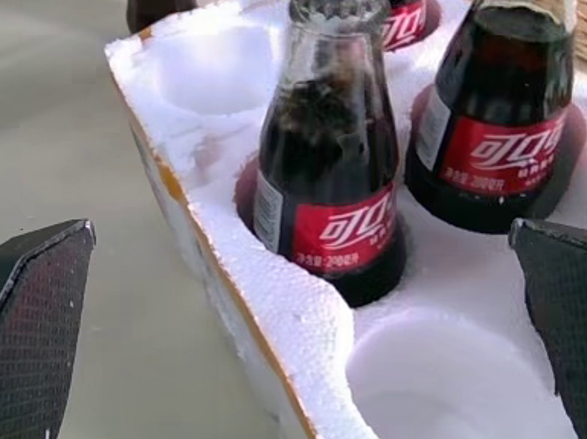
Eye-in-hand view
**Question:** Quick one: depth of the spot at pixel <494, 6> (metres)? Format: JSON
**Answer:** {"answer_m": 0.211}

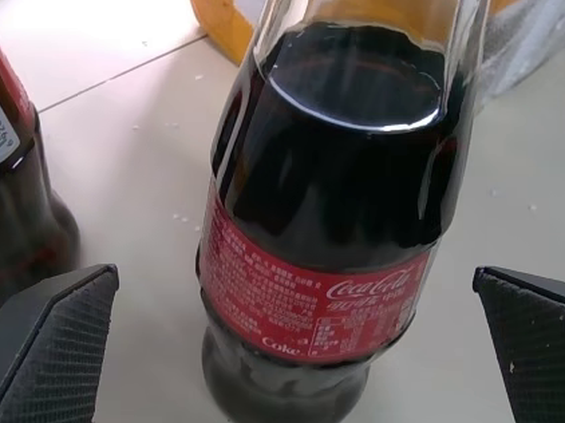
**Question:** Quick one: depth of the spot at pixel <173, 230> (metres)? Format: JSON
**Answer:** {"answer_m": 0.224}

